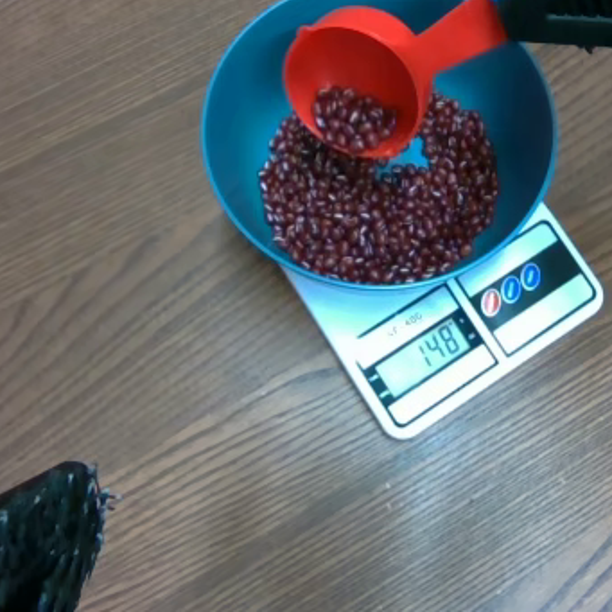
Operator here: in the gripper camera, should I jog up or down to aim at the orange-red scoop at (359, 52)?
up
My fingers vs the orange-red scoop at (359, 52): how far apart, left to right?
left: 0.01 m
Would a move to the left bring the gripper in line with the light blue bowl at (496, 83)? Write 1 for yes and 0 for no.
0
How far forward must the end effector still travel before its fingertips draw even with the white scale at (428, 343)?
0.21 m
